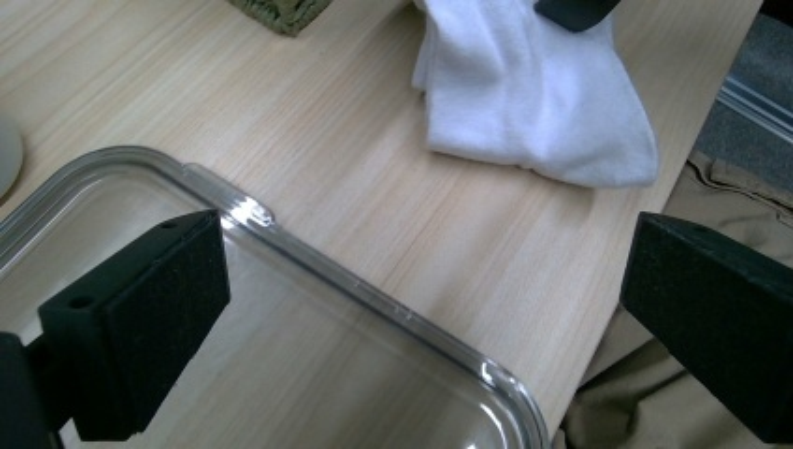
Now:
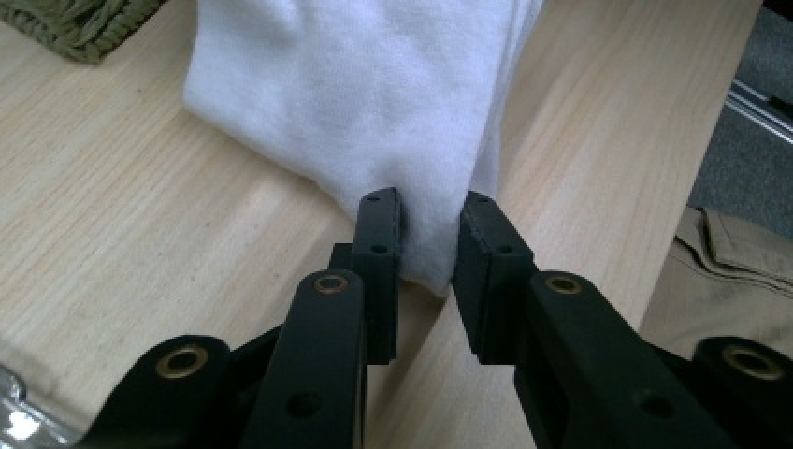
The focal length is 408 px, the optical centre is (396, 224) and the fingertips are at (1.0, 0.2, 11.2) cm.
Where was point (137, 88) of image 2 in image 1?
[319, 52]
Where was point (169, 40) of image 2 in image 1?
[337, 23]
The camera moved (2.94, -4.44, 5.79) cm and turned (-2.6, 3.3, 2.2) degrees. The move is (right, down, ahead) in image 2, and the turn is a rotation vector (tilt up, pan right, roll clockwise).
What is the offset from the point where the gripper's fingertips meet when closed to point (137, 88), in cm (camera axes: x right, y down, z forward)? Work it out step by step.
Match in image 1: (319, 52)
Lens distortion: small
Corrected for the turn = (319, 52) rotated by (2.6, -3.3, -2.2) degrees = (285, 31)
Disparity in x = 285 - 137 = 148 px
Pixels from centre = 285 - 396 = -111 px
Depth = (focal length × move right - pixels from centre × move ahead) / disparity = (408 × 2.94 - (-111) × 5.79) / 148 = (1199.52 - (-642.69)) / 148 = 1842.21 / 148 = 12.4 cm
Right of the camera = (x - centre x) × depth / focal length = (137 - 396) × 12.4 / 408 = -7.9 cm
Down from the camera = (y - centre y) × depth / focal length = (88 - 224) × 12.4 / 408 = -4.1 cm
From the fingertips = (right, down, depth) - fingertips = (-7.9, -4.1, 12.4) - (1.0, 0.2, 11.2) = (-8.9, -4.3, 1.2) cm
Between the fingers? no
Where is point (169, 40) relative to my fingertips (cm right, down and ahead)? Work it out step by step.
Match in image 1: (337, 23)
Lens distortion: small
Corrected for the turn = (337, 23) rotated by (2.6, -3.3, -2.2) degrees = (303, 0)
Disparity in x = 303 - 169 = 134 px
Pixels from centre = 303 - 396 = -93 px
Depth = (focal length × move right - pixels from centre × move ahead) / disparity = (408 × 2.94 - (-93) × 5.79) / 134 = (1199.52 - (-538.47)) / 134 = 1737.99 / 134 = 13.0 cm
Right of the camera ≈ -7.3 cm
Down from the camera ≈ -6.0 cm
From the fingertips = (right, down, depth) - fingertips = (-7.3, -6.0, 13.0) - (1.0, 0.2, 11.2) = (-8.3, -6.2, 1.8) cm
Between the fingers? no
